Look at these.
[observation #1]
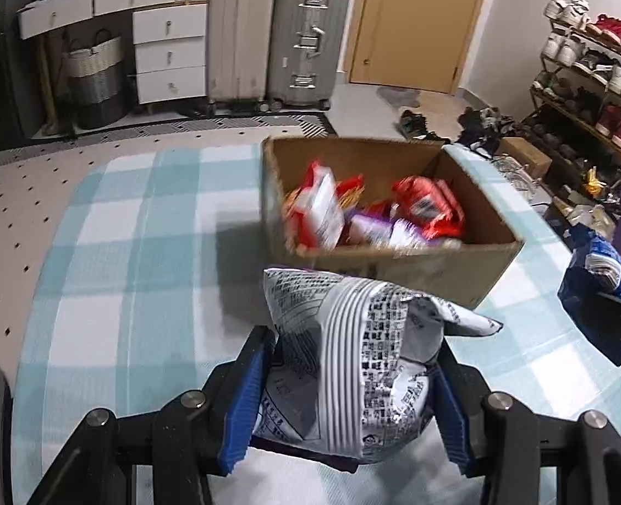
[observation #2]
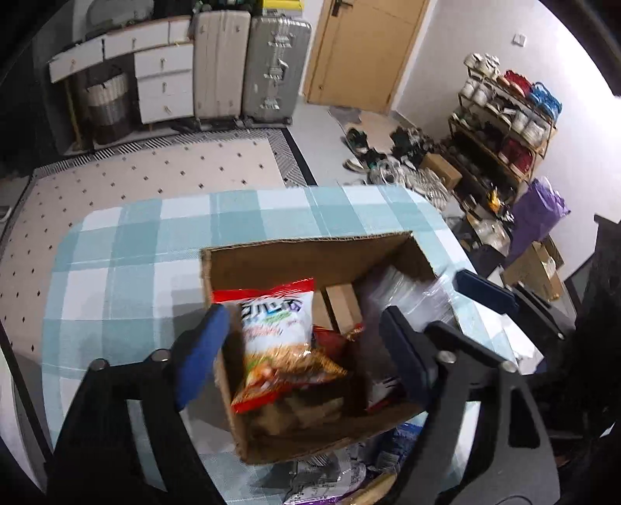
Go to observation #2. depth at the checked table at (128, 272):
0.239 m
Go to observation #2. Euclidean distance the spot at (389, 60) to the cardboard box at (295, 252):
2.374 m
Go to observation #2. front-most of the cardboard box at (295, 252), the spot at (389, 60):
the cardboard box at (295, 252)
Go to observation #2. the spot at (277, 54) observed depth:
1.011 m
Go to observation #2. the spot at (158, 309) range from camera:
0.224 m
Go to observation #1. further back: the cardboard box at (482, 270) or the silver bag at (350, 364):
the cardboard box
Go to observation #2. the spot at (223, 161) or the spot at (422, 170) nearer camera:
the spot at (223, 161)
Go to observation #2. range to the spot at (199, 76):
0.990 m
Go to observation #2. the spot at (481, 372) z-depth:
0.078 m
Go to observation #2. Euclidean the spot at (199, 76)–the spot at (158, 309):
1.333 m
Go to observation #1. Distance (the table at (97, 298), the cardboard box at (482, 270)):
0.324 m
